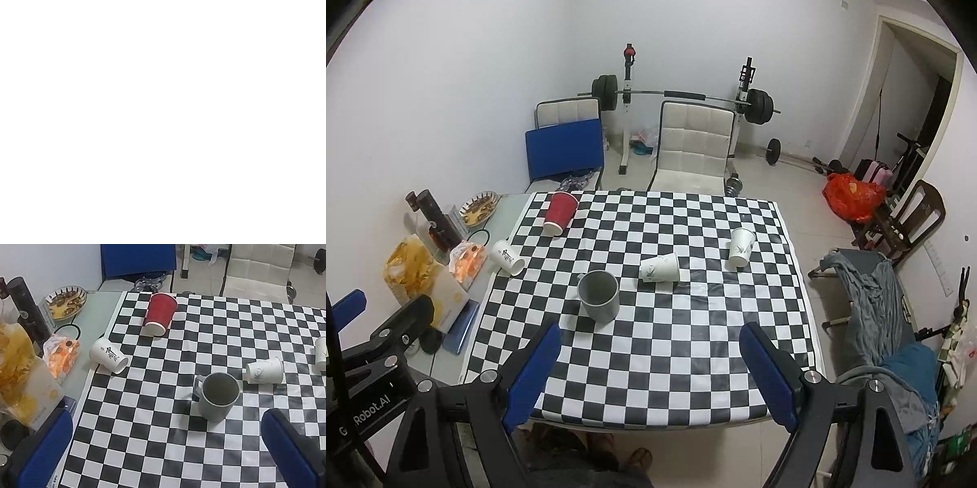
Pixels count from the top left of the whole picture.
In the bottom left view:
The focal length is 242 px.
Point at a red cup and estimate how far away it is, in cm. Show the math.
Location: (160, 314)
Edge pixels: (153, 336), (166, 293)
Size in the image = √((166 - 153)² + (336 - 293)²) = 45 px
Physical size ≈ 13.8 cm
Distance = focal length × physical size / size in the image = 242 × 13.8 / 45 = 74.2 cm
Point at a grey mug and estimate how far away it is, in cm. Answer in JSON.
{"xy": [217, 396], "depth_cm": 55.0}
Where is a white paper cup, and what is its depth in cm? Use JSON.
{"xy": [264, 370], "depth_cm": 58.0}
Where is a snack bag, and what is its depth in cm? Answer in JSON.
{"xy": [7, 372], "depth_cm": 39.2}
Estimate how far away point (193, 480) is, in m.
0.47
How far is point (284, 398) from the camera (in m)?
0.59
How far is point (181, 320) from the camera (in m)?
0.78
